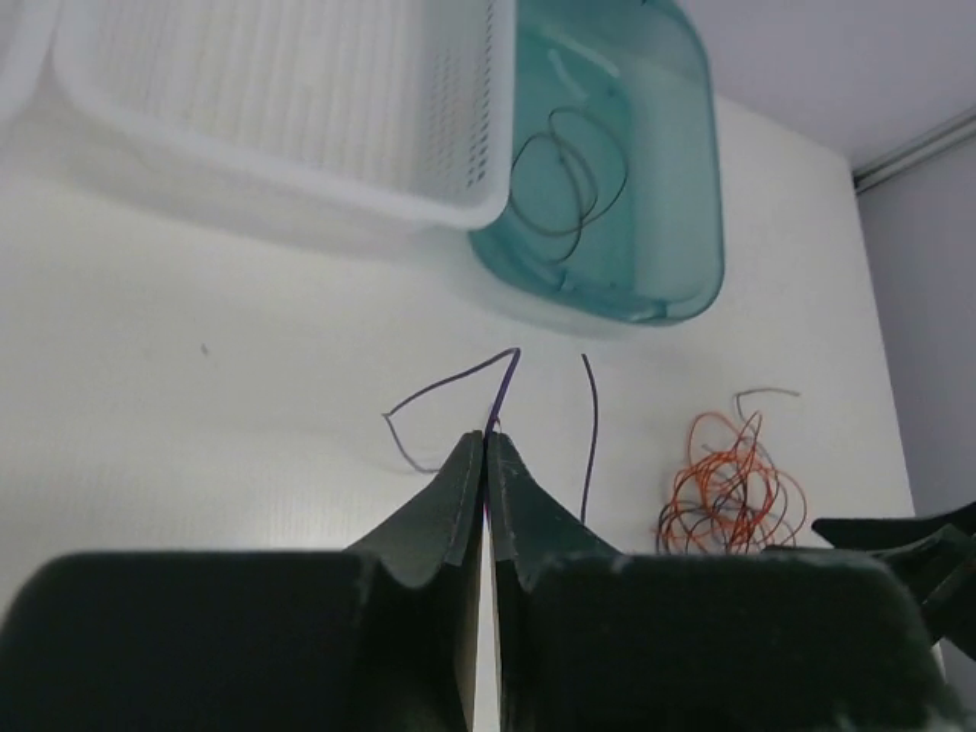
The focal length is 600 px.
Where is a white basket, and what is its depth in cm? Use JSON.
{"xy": [368, 105], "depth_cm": 49.4}
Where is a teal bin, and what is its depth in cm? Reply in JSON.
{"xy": [607, 229], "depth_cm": 59.6}
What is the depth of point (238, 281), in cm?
41.5
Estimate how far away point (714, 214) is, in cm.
55.3
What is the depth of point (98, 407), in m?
0.358
